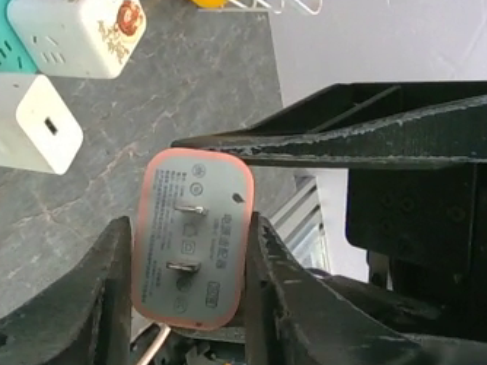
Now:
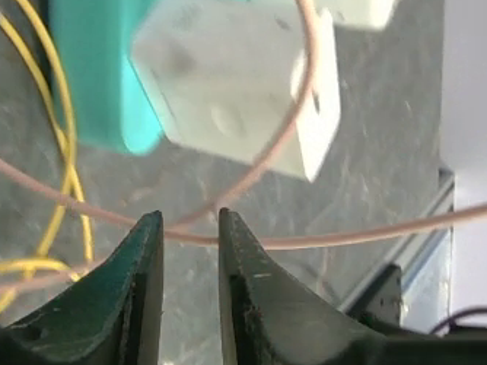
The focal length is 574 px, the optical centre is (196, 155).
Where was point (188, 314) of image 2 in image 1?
[36, 288]
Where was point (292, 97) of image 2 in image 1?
[20, 126]
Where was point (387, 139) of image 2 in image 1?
hidden
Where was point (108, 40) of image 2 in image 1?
out of view
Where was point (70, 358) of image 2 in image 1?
on the gripper
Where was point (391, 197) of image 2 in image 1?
hidden
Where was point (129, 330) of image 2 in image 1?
on the gripper
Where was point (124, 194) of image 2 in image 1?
out of view
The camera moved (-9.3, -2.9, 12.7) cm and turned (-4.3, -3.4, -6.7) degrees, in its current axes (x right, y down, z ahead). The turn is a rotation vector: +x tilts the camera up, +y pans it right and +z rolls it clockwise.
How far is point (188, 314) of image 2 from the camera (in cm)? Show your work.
Match in image 1: (36, 288)
Lens distortion: small
Without the rotation = (36, 288) rotated by (4.3, 3.4, 6.7) degrees = (62, 225)
Shift in x = 62 − 188 = -126 px
Pixels from centre = 62 − 196 = -134 px
Depth = (focal length × move right − pixels from centre × move ahead) / shift = (574 × (-9.3) − (-134) × 12.7) / (-126) = (-5338.2 − (-1701.8)) / (-126) = -3636.4 / (-126) = 28.9 cm
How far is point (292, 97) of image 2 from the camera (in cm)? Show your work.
Match in image 1: (20, 126)
Lens distortion: small
Without the rotation = (20, 126) rotated by (4.3, 3.4, 6.7) degrees = (62, 65)
Shift in x = 62 − 292 = -230 px
Pixels from centre = 62 − 196 = -134 px
Depth = (focal length × move right − pixels from centre × move ahead) / shift = (574 × (-9.3) − (-134) × 12.7) / (-230) = (-5338.2 − (-1701.8)) / (-230) = -3636.4 / (-230) = 15.8 cm
